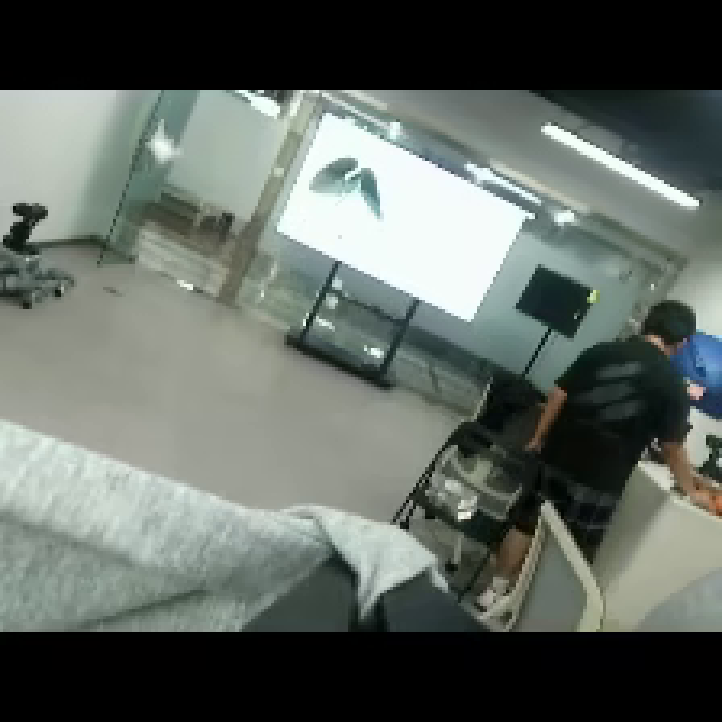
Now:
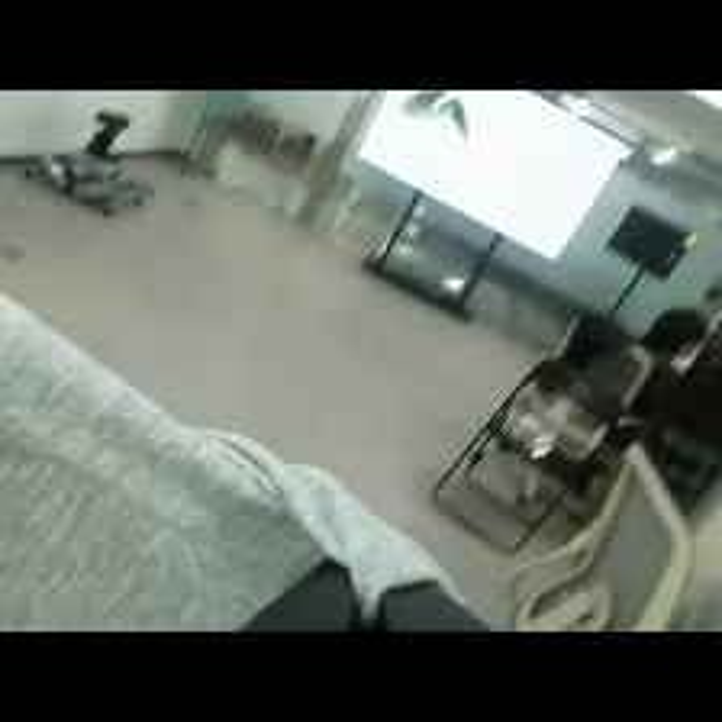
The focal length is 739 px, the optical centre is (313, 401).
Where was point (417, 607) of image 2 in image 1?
on the gripper
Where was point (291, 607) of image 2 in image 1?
on the gripper
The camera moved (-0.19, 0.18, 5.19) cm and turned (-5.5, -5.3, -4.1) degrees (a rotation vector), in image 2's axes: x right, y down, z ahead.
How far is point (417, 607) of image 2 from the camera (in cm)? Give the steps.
Match in image 1: it moves with the camera, so can't triangulate
Estimated depth ≈ 12.5 cm
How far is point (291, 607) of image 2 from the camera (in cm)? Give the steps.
Match in image 1: it moves with the camera, so can't triangulate
Estimated depth ≈ 12.3 cm
